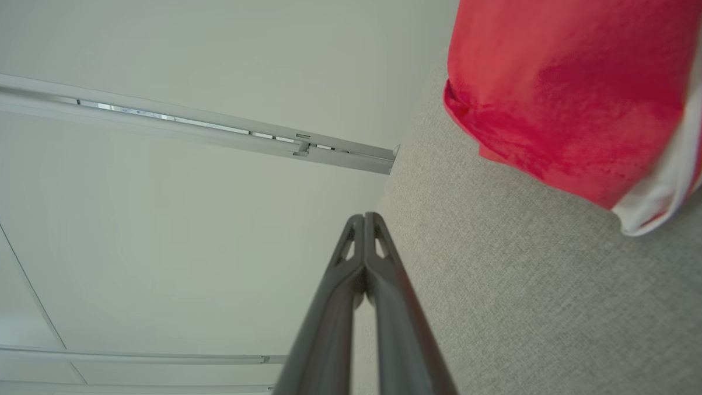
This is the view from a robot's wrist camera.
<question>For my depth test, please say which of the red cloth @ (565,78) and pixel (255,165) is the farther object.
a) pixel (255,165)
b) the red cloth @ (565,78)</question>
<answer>a</answer>
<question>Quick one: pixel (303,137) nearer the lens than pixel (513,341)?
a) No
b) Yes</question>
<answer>a</answer>
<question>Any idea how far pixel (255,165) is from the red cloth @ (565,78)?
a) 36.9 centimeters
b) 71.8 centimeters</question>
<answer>b</answer>
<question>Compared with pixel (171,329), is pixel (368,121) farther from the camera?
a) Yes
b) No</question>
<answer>b</answer>
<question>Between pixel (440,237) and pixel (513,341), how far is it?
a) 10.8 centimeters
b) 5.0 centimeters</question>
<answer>a</answer>
